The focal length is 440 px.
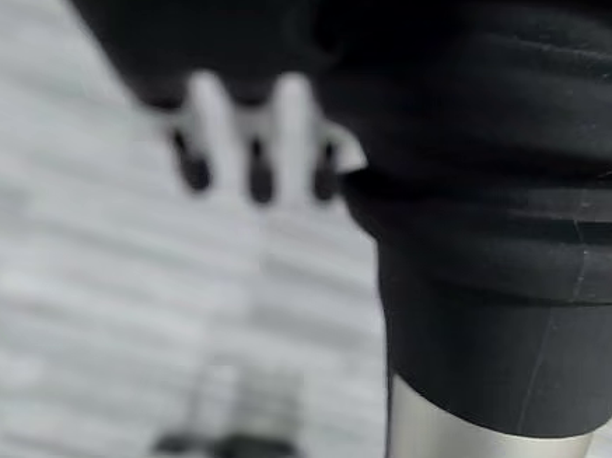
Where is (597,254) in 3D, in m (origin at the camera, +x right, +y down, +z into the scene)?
(0.053, 0.005, 0.079)

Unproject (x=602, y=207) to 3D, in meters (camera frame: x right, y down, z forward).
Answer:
(0.055, -0.004, 0.081)

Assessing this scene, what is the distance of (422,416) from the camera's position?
10.5 cm

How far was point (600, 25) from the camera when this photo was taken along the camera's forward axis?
0.226 ft

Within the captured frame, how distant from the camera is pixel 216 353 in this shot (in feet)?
1.956

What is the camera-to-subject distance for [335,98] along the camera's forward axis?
0.092 meters

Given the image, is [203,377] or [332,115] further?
[203,377]

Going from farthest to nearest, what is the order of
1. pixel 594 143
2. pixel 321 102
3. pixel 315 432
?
pixel 315 432, pixel 321 102, pixel 594 143

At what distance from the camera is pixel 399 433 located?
0.111 metres

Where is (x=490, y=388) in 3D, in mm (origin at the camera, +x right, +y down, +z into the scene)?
(42, 36, 95)

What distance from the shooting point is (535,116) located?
7.3 cm

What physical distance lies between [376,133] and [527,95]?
1.09 inches

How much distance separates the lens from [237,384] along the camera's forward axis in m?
0.583

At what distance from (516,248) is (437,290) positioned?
0.062ft

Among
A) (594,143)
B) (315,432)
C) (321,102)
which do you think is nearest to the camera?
(594,143)

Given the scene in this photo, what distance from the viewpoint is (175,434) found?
0.552 m

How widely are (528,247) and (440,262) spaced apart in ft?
0.053

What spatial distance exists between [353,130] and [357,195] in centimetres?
1.4

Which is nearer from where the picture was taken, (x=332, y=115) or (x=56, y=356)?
(x=332, y=115)

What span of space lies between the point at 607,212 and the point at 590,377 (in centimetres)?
3.8

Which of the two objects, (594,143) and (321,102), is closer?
(594,143)

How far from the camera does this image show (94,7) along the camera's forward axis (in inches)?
5.62
